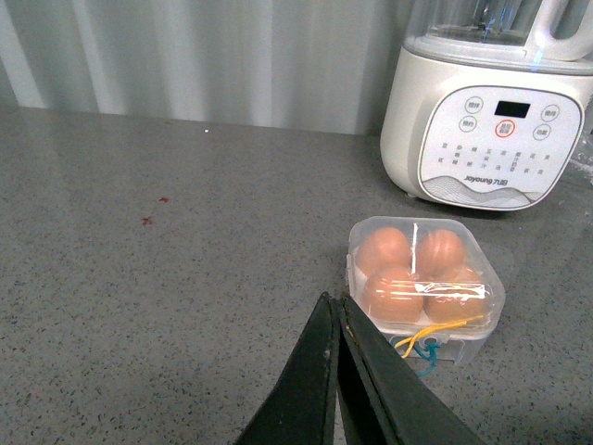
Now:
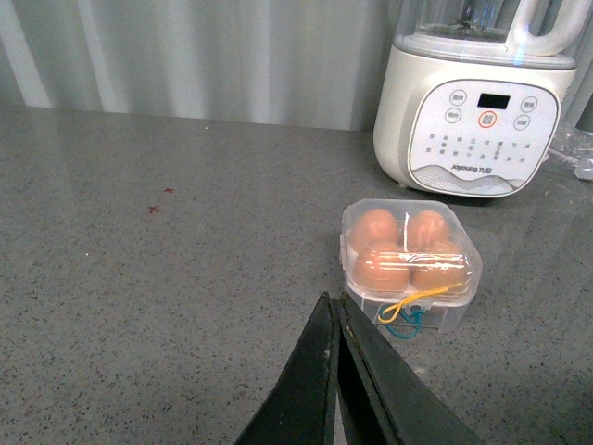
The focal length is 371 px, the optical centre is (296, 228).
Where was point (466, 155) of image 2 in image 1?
[481, 166]
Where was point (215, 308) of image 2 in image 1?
[210, 336]
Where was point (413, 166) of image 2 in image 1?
[424, 176]
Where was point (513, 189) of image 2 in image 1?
[530, 202]
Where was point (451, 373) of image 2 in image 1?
[470, 415]
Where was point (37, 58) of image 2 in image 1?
[30, 57]
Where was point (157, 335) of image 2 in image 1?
[146, 368]
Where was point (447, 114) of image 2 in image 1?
[462, 122]
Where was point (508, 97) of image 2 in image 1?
[528, 105]
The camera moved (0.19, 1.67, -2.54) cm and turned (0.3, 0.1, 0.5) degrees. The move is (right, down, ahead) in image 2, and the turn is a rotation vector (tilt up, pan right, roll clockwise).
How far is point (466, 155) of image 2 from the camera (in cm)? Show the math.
Match in image 1: (481, 166)
Lens distortion: small
Without the rotation = (481, 166) rotated by (-0.3, -0.1, -0.5) degrees = (479, 166)
Shift in x = 479 - 466 = 13 px
Pixels from centre = 479 - 296 = 183 px
Depth = (focal length * move right - pixels from centre * move ahead) / shift = (371 * 0.19 - 183 * (-2.54)) / 13 = (70.49 - (-464.82)) / 13 = 535.31 / 13 = 41.2 cm
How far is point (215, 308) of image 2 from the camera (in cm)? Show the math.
Match in image 1: (210, 336)
Lens distortion: small
Without the rotation = (210, 336) rotated by (-0.3, -0.1, -0.5) degrees = (210, 339)
Shift in y = 339 - 308 = 31 px
Pixels from centre = 339 - 228 = 111 px
Depth = (focal length * move down - pixels from centre * move ahead) / shift = (371 * 1.67 - 111 * (-2.54)) / 31 = (619.57 - (-281.94)) / 31 = 901.51 / 31 = 29.1 cm
